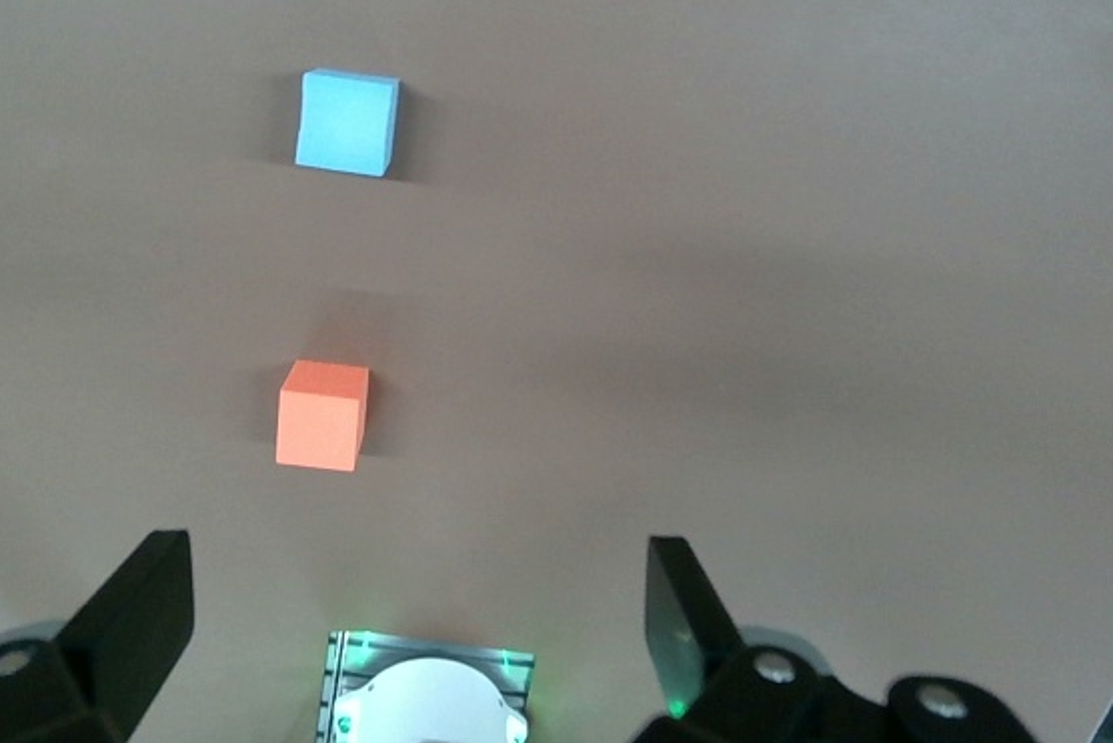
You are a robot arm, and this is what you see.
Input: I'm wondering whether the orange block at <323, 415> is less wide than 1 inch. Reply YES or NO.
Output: NO
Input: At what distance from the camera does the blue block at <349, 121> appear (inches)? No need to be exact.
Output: 21 inches
